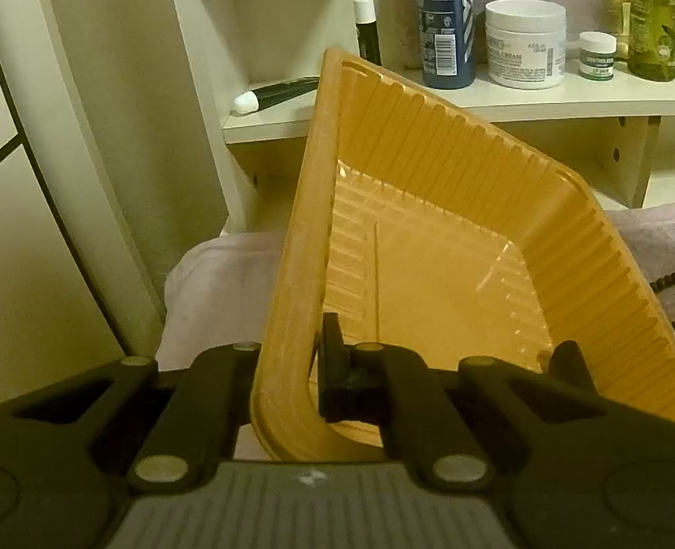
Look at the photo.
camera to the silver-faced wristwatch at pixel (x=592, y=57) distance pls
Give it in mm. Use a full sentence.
No silver-faced wristwatch in view, so I can't say.
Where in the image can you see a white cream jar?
(x=523, y=41)
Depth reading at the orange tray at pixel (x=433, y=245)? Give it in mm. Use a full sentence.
Seen from the camera, the orange tray at pixel (x=433, y=245) lies at a depth of 301 millimeters.
